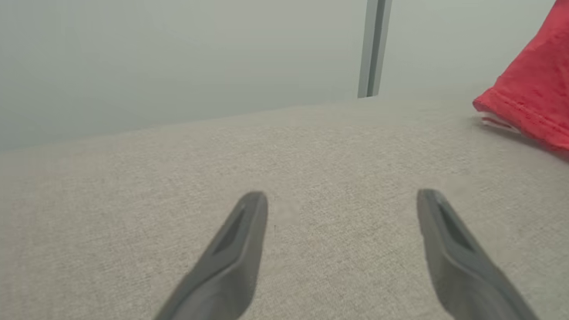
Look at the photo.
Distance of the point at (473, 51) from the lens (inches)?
around 37.1 in
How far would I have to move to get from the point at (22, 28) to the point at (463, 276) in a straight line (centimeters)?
around 64.4 cm
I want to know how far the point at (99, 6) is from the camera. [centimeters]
around 57.7 cm
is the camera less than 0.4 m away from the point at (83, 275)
yes
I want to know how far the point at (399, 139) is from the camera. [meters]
around 0.326 m
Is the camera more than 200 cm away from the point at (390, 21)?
no
